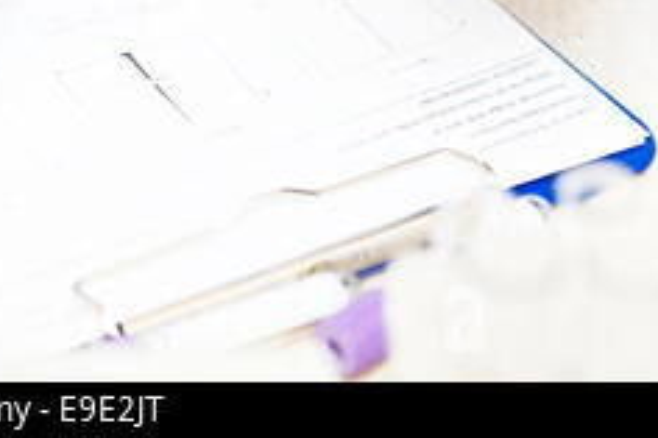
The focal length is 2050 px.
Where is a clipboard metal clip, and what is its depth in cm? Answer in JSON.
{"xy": [285, 246], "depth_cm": 44.7}
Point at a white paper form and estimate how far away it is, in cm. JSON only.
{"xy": [107, 46], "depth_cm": 50.0}
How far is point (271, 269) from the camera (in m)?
0.441
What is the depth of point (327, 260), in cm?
44.0
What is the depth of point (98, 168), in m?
0.466
